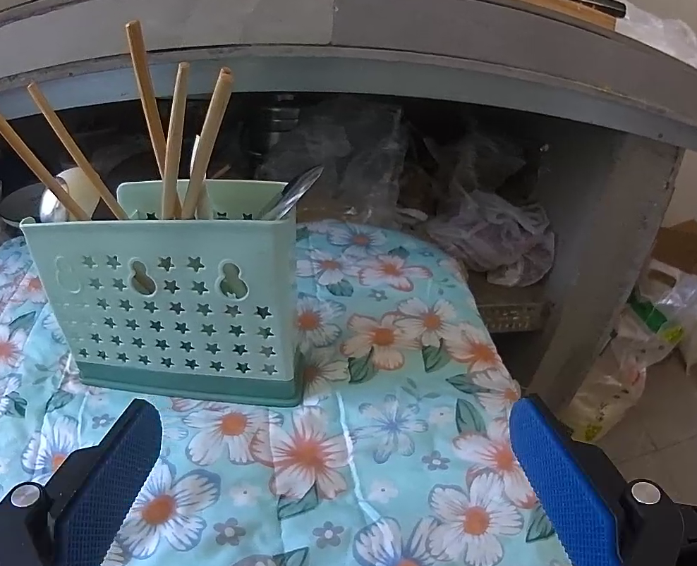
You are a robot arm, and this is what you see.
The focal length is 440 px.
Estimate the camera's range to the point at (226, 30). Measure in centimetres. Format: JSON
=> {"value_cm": 29.7}
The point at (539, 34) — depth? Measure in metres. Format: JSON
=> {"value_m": 0.320}
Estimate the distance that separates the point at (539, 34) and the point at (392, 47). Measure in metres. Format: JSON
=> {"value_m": 0.141}
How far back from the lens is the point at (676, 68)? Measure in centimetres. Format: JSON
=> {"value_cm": 33.9}
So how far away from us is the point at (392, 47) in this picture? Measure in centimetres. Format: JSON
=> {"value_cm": 32.2}
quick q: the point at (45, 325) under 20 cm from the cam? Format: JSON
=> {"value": false}
